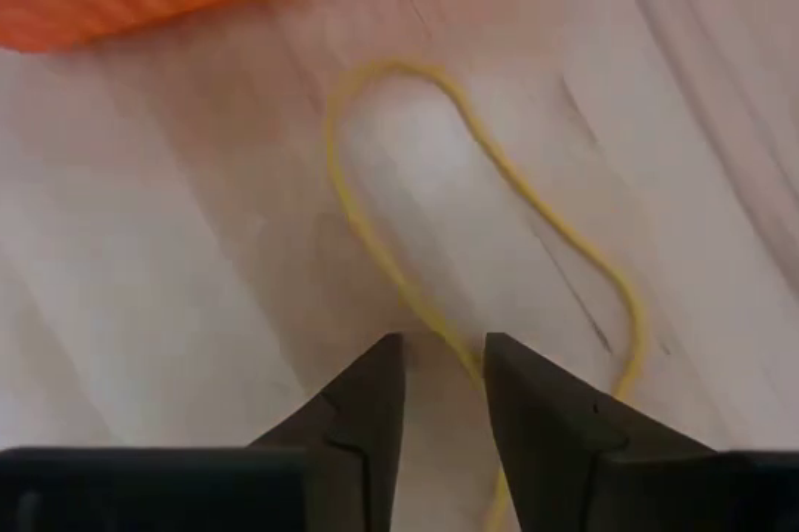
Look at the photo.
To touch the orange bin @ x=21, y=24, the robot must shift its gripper 3.3 in to the left, 2.7 in up and 0.3 in forward.
